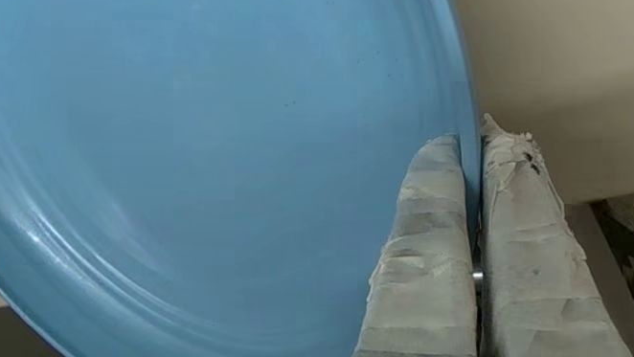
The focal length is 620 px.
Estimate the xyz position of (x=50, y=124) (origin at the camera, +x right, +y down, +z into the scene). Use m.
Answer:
(-0.084, -0.017, 0.216)

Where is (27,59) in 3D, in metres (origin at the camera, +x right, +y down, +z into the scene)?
(-0.088, -0.037, 0.210)

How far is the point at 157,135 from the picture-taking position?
0.205 metres

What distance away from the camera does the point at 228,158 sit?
0.646ft

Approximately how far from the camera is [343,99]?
16.8cm

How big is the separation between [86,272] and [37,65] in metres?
0.068

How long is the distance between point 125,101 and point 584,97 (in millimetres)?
143

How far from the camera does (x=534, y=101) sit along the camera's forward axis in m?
0.192

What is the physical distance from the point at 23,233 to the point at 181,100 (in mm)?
75

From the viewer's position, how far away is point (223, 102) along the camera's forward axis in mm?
190

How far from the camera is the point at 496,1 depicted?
0.186 meters

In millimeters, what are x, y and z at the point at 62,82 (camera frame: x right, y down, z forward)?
(-78, -30, 210)

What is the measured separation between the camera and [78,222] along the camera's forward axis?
222 mm

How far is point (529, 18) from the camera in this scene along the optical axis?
184 mm

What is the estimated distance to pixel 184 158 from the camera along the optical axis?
0.204m
